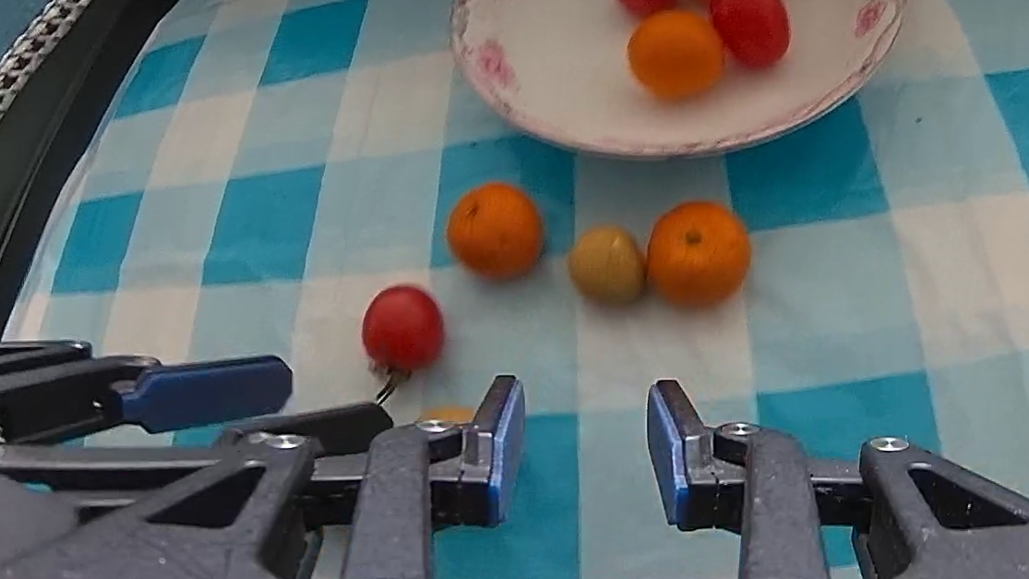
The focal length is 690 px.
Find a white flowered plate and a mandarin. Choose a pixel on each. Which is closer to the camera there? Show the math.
White flowered plate: at (543, 29), depth ≈ 28.4 cm
Mandarin: at (492, 233), depth ≈ 22.2 cm
Depths: 22.2 < 28.4
Answer: mandarin
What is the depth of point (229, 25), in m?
0.35
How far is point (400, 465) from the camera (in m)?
0.08
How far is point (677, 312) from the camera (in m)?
0.22
